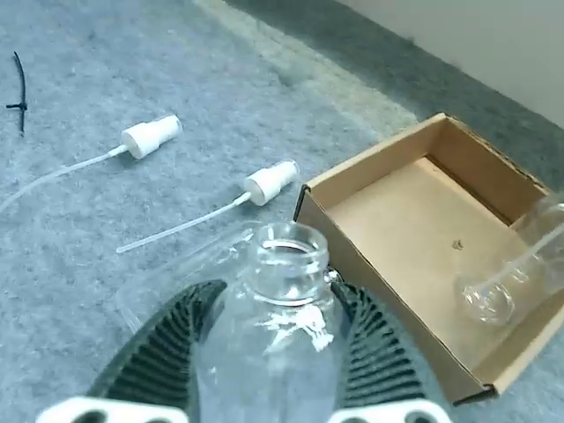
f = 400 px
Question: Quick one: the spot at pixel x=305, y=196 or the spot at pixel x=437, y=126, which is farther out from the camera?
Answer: The spot at pixel x=437, y=126

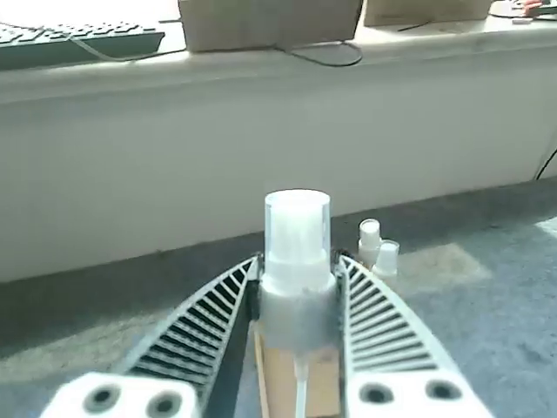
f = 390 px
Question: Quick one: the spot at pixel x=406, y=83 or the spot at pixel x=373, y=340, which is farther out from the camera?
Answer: The spot at pixel x=406, y=83

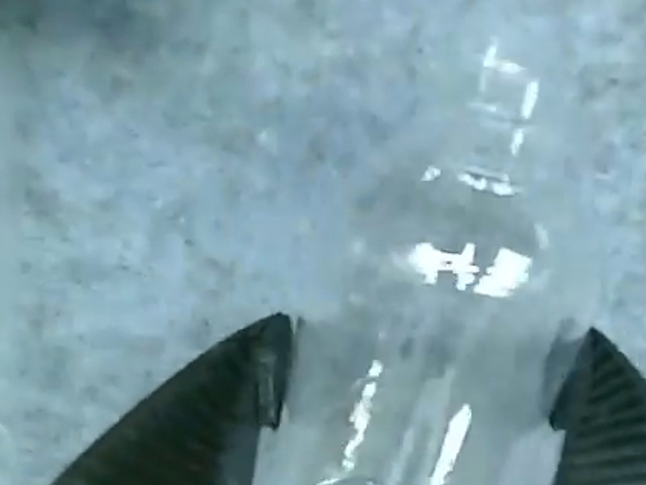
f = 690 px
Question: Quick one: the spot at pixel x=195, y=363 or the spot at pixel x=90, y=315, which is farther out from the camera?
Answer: The spot at pixel x=90, y=315

